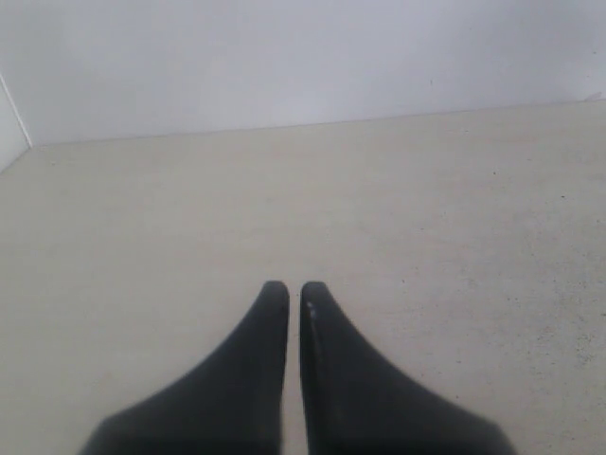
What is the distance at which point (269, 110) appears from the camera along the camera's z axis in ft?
2.20

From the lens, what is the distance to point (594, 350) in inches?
11.91

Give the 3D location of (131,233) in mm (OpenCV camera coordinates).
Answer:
(-175, 28, 481)

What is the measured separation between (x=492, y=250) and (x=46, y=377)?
35.8 centimetres

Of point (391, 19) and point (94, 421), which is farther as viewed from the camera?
point (391, 19)

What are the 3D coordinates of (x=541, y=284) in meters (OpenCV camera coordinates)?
(0.180, 0.059, 0.353)

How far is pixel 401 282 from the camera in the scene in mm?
376

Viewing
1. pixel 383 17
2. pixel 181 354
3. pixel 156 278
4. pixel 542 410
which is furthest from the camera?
pixel 383 17

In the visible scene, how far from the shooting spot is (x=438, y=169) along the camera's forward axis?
1.696 ft

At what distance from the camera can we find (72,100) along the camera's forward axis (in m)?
0.66

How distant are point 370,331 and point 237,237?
6.76 inches

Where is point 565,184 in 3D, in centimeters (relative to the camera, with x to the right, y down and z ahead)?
(25.8, -2.1, 46.0)

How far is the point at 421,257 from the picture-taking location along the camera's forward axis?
15.65 inches

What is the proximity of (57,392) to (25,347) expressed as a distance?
64mm

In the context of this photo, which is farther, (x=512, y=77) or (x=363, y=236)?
(x=512, y=77)

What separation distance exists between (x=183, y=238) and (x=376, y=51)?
1.194ft

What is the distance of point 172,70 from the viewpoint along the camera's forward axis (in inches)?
25.02

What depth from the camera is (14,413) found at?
0.32m

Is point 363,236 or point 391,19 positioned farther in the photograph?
point 391,19

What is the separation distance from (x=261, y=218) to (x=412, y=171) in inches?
6.99

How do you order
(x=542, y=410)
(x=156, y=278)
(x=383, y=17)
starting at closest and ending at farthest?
(x=542, y=410) → (x=156, y=278) → (x=383, y=17)

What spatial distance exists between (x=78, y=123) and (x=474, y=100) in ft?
1.87

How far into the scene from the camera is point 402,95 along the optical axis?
0.67m
